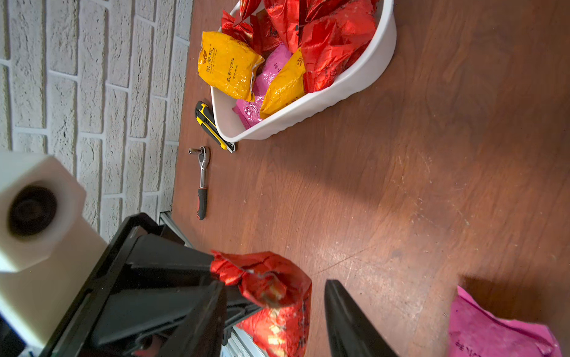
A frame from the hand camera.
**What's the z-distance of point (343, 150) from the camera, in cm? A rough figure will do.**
24 centimeters.

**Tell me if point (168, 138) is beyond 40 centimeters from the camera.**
Yes.

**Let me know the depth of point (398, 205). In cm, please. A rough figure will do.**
21 centimeters.

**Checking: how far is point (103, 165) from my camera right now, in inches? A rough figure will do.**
20 inches.

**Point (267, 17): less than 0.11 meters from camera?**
No.

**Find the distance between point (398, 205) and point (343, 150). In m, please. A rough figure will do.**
0.08 meters.

